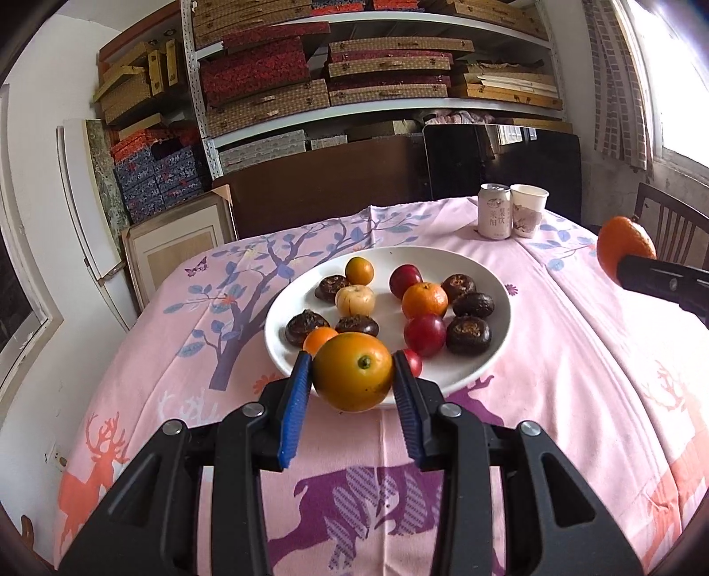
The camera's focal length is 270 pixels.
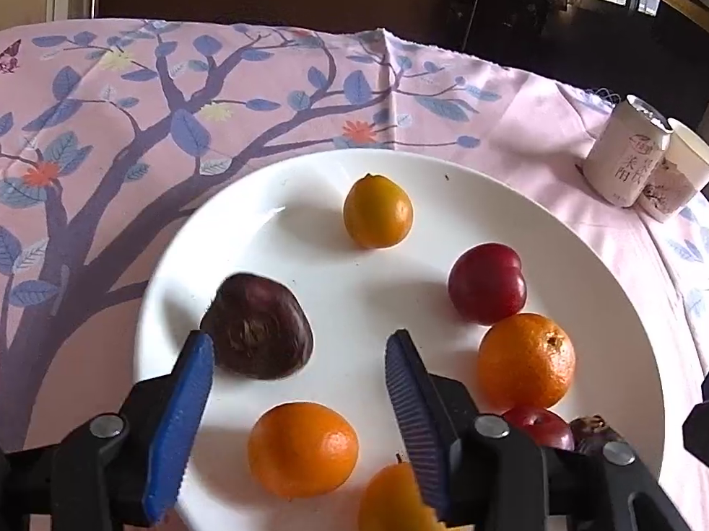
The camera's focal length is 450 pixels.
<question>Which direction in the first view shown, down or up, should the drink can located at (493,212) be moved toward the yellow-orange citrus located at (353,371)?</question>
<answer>Down</answer>
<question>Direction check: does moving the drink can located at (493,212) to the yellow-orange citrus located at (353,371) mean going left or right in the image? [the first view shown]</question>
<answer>Left</answer>
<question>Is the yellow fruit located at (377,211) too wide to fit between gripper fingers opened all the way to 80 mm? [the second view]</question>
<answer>No</answer>
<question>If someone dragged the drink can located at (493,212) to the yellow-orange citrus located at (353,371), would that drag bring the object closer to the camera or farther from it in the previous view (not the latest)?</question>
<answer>Closer</answer>
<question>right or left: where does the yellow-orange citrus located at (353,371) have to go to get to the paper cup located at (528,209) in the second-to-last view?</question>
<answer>Right</answer>
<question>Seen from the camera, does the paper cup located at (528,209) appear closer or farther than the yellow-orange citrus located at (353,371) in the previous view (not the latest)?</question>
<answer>Farther</answer>
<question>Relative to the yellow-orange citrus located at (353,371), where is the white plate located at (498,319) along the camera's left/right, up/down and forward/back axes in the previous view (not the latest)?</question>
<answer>Right 139 mm / up 4 mm / forward 130 mm</answer>
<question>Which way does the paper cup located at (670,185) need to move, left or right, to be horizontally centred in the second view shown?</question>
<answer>Left</answer>
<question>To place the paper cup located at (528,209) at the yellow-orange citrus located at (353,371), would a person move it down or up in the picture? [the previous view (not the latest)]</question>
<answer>Down</answer>
